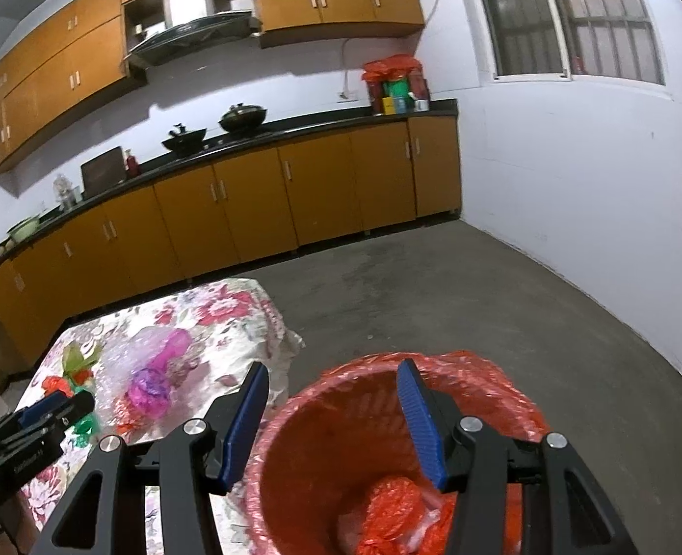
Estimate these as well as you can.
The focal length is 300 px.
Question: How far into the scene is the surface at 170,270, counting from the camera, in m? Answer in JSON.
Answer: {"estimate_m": 1.66}

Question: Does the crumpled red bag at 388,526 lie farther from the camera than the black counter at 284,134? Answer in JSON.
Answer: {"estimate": false}

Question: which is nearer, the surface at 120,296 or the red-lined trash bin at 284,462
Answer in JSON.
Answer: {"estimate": "red-lined trash bin at 284,462"}

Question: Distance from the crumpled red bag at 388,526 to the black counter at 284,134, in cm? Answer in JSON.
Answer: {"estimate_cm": 170}

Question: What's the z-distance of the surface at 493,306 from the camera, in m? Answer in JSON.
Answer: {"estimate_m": 1.16}

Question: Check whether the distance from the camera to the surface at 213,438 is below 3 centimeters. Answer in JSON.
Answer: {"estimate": false}

